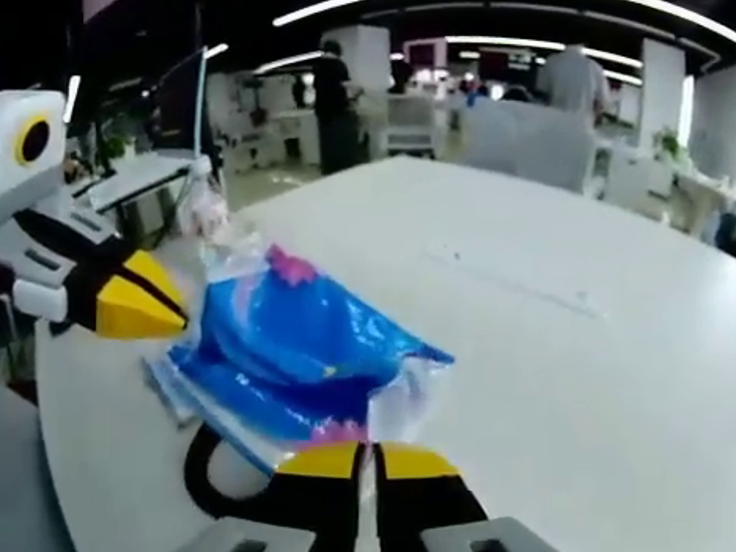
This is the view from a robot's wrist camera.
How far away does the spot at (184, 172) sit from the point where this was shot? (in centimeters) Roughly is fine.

58

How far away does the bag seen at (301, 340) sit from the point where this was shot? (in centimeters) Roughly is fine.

17

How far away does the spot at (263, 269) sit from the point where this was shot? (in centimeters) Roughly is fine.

18

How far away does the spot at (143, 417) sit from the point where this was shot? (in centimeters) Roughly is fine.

25

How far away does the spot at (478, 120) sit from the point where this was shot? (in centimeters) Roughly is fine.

114

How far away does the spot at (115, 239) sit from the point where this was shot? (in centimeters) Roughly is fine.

15

